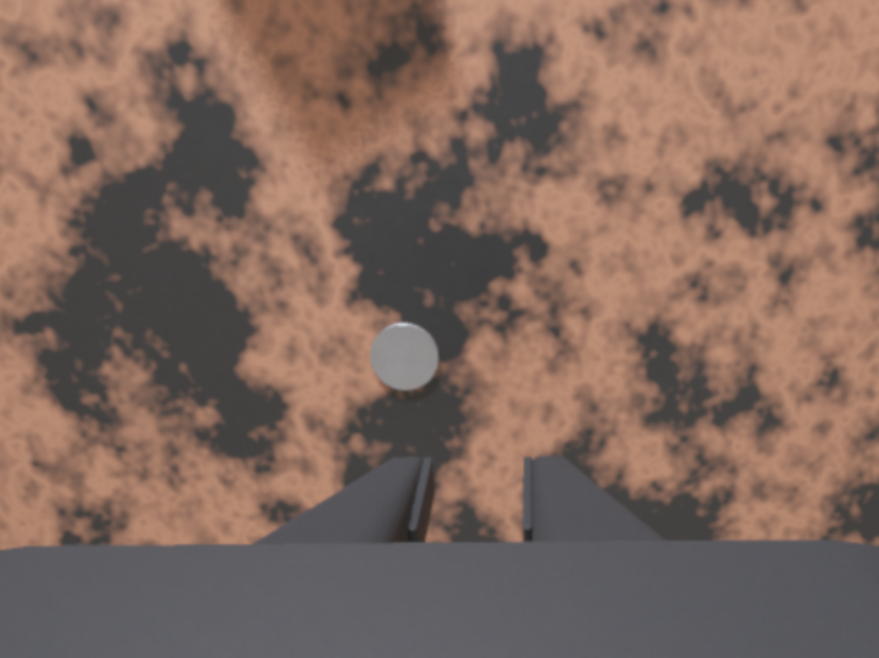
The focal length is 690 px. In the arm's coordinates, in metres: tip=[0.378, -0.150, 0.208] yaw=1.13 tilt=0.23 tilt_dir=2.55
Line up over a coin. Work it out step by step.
Coin: at (403, 356)
Where the gripper would land: (492, 349)
Error right in the image ≈ -0.030 m
Error up in the image ≈ -0.001 m
Image right, in the arm's axes = (cos(yaw), sin(yaw)) = (cos(1.13), sin(1.13)) = (0.427, 0.904)
Image up, in the arm's axes = (-sin(yaw), cos(yaw)) = (-0.904, 0.427)
Move = error right × image right + error up × image up = -0.030 × (0.427, 0.904) + (-0.001) × (-0.904, 0.427) = (-0.012, -0.028) m
Goal = tip + move = (0.378, -0.150) + (-0.012, -0.028) = (0.366, -0.178) m
Length of the move = √((-0.012)² + (-0.028)²) = 0.030 m
Lined up before the move (within 0.02 m)? 0.030 ≥ 0.02, so no
